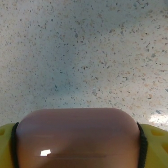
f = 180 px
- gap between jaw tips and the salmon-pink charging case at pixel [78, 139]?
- Estimated at 2.6 cm.
